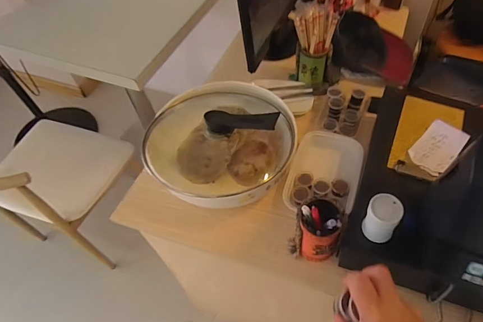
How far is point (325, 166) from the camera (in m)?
0.81
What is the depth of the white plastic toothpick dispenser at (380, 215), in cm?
61.3
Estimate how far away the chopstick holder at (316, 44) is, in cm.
93.1
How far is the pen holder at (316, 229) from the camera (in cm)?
69.9
